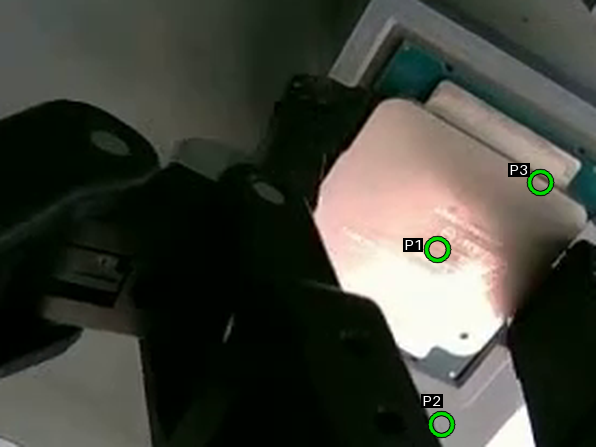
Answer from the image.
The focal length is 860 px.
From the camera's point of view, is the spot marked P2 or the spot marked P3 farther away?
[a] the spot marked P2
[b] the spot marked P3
a
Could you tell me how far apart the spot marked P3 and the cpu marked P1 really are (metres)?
0.021 m
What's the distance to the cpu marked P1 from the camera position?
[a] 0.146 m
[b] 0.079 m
a
